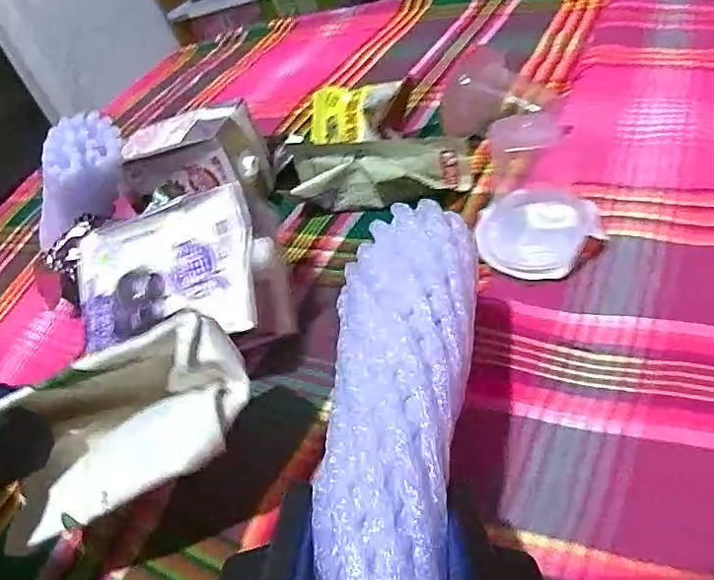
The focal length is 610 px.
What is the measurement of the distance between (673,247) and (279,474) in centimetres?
14.9

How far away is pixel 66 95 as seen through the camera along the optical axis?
131.6cm

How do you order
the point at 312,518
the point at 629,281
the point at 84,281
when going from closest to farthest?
the point at 312,518
the point at 629,281
the point at 84,281

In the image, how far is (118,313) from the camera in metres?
0.204

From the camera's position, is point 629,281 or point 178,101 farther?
point 178,101

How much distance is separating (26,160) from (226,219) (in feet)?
10.282

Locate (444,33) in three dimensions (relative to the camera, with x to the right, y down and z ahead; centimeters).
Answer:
(5.9, -18.0, 39.5)

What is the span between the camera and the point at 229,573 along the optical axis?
85mm

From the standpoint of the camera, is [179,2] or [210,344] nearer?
[210,344]

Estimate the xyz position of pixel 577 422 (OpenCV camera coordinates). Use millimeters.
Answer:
(60, 35, 154)

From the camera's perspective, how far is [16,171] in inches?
109.97

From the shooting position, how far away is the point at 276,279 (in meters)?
0.202

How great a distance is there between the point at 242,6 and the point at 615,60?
125.8cm

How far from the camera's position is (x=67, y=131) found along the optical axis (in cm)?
23.8

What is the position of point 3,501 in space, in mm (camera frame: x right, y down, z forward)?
(-150, 85, 212)

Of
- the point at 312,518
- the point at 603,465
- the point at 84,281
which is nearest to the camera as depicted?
the point at 312,518

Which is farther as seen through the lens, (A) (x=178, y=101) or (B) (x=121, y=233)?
(A) (x=178, y=101)

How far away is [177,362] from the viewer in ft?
0.510

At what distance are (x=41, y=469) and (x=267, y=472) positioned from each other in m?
0.069

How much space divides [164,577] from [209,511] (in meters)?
0.026

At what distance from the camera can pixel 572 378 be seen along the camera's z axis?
16.5 centimetres

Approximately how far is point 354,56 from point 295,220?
0.194 metres

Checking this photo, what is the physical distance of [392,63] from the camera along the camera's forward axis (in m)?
0.383
